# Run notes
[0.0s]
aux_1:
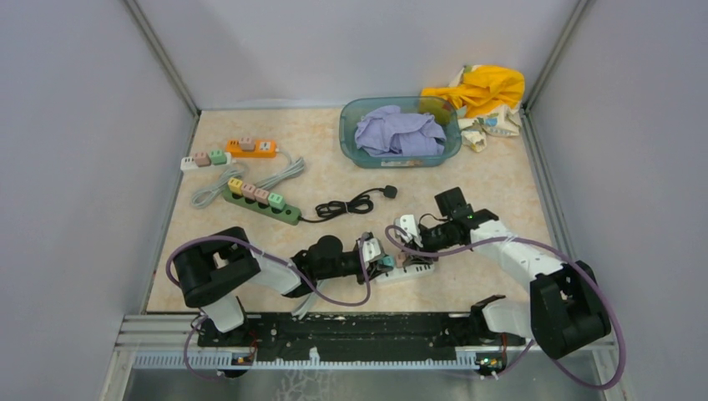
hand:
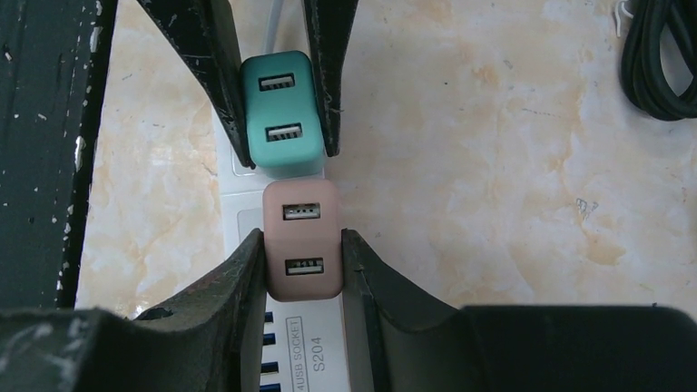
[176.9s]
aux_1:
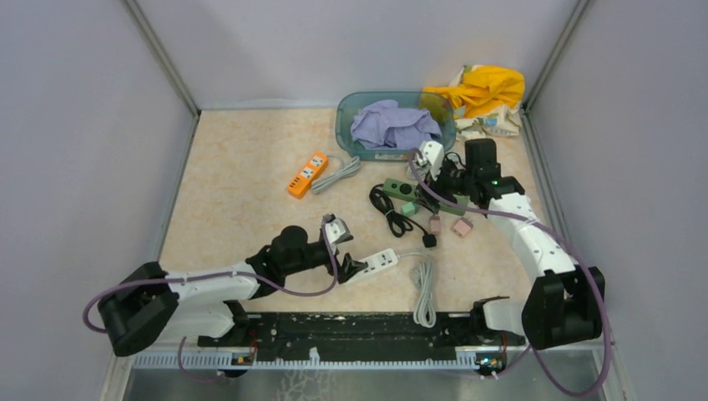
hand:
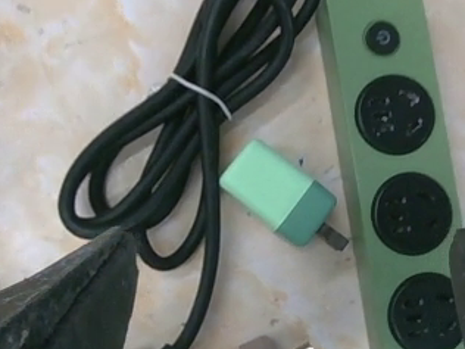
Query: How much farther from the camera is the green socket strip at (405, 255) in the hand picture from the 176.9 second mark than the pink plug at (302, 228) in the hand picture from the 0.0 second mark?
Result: 6.1 inches
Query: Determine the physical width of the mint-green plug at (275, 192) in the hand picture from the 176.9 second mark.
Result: 1.0 inches
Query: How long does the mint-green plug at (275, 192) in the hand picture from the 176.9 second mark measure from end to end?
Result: 2.4 inches
